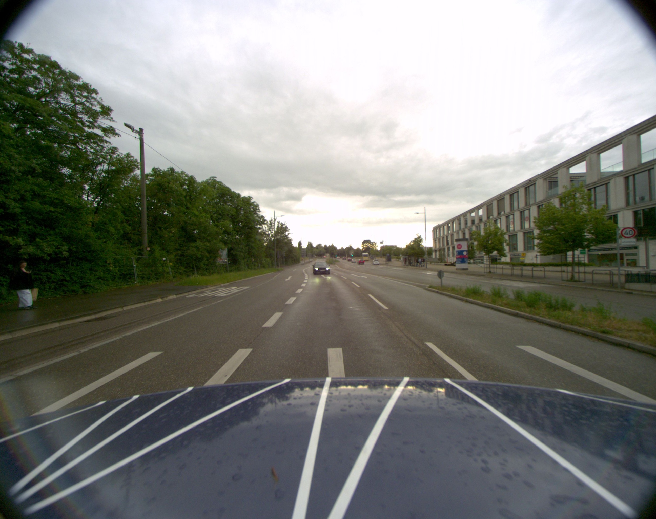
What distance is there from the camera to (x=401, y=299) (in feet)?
30.6

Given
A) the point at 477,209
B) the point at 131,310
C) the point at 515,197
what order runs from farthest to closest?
1. the point at 477,209
2. the point at 515,197
3. the point at 131,310

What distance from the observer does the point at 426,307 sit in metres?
7.76

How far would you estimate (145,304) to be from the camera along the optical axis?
32.0 ft

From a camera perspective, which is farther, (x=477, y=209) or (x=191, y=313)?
(x=477, y=209)

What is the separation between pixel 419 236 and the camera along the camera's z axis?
45449 millimetres

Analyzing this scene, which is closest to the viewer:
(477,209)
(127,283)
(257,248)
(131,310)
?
(131,310)

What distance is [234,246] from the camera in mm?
32147

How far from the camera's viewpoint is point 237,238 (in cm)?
3556

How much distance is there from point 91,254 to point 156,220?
11.0 m

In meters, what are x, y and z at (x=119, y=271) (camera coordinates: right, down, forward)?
(-13.35, 0.61, 14.66)

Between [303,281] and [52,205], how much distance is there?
46.1 feet

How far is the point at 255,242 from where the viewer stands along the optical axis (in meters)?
38.3

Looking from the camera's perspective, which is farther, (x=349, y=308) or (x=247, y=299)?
(x=247, y=299)

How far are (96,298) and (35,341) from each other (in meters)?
6.72

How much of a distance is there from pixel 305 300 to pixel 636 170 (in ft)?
125

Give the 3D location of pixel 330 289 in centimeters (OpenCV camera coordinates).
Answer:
(7, 150, 1263)

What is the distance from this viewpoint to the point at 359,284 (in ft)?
48.1

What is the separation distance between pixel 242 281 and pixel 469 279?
64.3 feet

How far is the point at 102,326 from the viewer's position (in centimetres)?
678

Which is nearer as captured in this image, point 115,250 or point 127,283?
point 115,250

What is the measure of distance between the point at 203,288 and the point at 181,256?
11.2m

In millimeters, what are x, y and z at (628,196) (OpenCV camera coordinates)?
(33365, -7309, 25669)
